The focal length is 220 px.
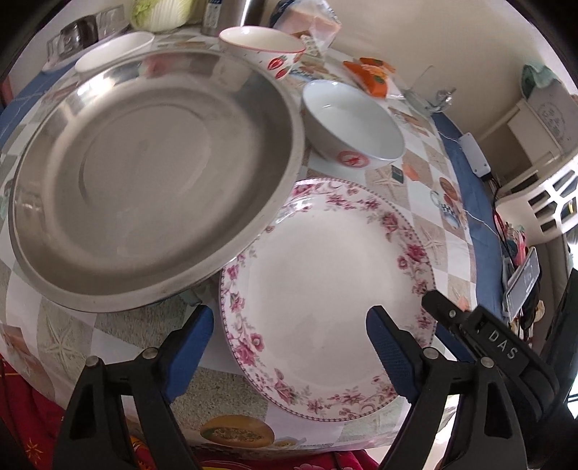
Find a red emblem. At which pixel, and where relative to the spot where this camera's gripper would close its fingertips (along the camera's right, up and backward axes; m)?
[353, 159], offset (0.053, 0.107, -0.034)

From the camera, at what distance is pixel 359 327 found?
160mm

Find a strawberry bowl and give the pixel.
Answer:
(260,43)

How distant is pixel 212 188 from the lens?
5.54 inches

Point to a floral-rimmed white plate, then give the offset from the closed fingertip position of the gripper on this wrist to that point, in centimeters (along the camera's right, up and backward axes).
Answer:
(324, 275), offset (2.8, 1.4, -3.8)

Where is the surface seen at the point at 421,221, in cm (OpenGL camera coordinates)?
(16.0, 3.3, -23.0)

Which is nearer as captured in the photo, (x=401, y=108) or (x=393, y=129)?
(x=393, y=129)

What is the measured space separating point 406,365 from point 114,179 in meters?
0.196

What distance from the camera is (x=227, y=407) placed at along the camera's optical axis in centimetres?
11.5

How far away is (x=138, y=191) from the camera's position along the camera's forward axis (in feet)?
0.393

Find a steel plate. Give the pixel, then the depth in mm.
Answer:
(144, 173), 125 mm

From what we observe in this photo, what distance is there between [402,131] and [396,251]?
0.242 metres

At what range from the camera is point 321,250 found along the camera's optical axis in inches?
6.80

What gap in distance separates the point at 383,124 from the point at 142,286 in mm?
257

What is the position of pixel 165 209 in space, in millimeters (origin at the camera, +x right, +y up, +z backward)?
(-78, 25, -124)

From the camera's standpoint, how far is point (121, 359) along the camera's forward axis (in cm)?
10.3

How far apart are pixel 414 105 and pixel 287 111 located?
1.417 feet

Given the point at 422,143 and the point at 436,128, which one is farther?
the point at 436,128

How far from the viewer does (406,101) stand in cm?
36.5

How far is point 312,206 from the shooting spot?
172 mm

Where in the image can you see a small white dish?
[115, 48]

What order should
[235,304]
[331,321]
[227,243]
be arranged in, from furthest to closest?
[331,321]
[235,304]
[227,243]
